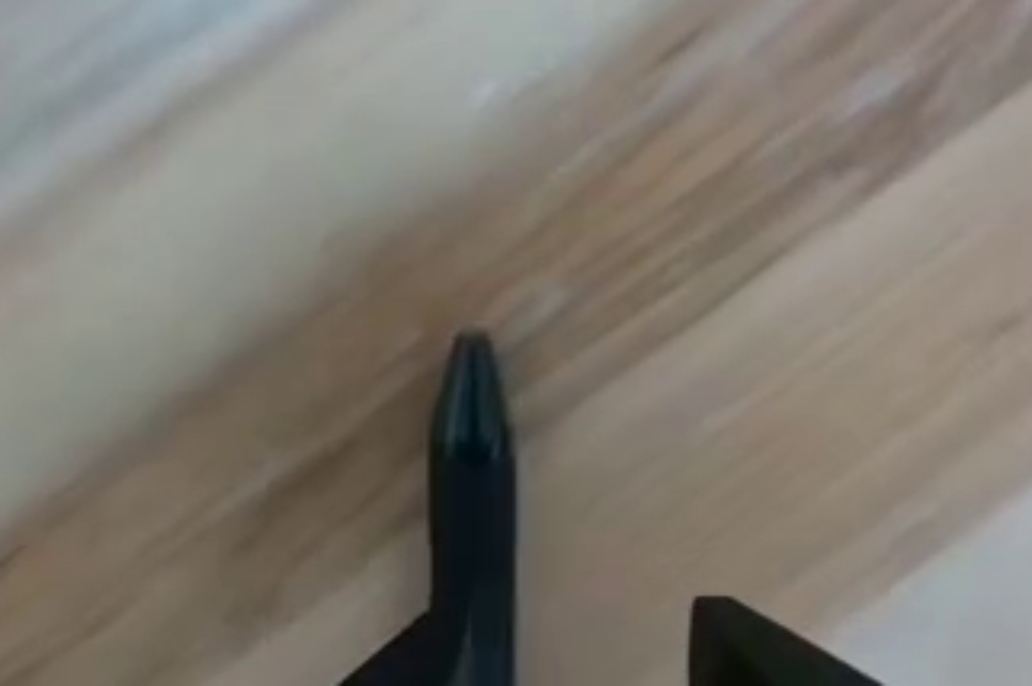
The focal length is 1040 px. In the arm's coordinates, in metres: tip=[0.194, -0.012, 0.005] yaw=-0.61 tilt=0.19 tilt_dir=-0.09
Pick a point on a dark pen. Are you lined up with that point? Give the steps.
Dark pen: at (472, 572)
Where the gripper would land: (540, 585)
Offset right in the image: about -0.009 m
Offset up in the image: about 0.005 m
Image right, in the arm's axes = (cos(yaw), sin(yaw)) = (cos(-0.61), sin(-0.61)) = (0.820, -0.573)
Image up, in the arm's axes = (-sin(yaw), cos(yaw)) = (0.573, 0.820)
Move = offset right * image right + offset up * image up = -0.009 * (0.820, -0.573) + 0.005 * (0.573, 0.820) = (-0.005, 0.009) m
Goal = tip + move = (0.194, -0.012) + (-0.005, 0.009) = (0.189, -0.003) m
Distance to move = sqrt((-0.005)^2 + 0.009^2) = 0.010 m
Lined up (within 0.02 m)? 0.010 < 0.02, so yes
